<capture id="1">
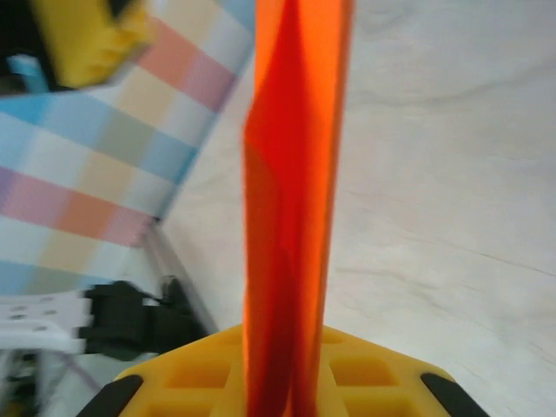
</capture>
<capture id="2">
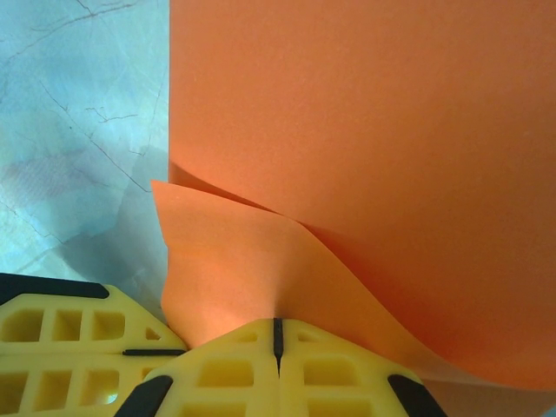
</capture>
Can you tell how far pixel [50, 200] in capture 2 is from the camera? about 0.157 m
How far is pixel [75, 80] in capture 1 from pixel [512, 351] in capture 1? about 0.304 m
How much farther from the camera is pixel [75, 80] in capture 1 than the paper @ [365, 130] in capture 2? 0.085 m
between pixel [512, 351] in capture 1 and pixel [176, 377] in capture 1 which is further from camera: pixel [512, 351] in capture 1
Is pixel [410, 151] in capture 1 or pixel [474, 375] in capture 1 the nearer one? pixel [474, 375] in capture 1
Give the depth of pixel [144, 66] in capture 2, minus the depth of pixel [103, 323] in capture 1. -0.311 m
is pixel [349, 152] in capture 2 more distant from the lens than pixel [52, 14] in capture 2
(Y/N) N
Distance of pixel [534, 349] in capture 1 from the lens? about 0.223 m
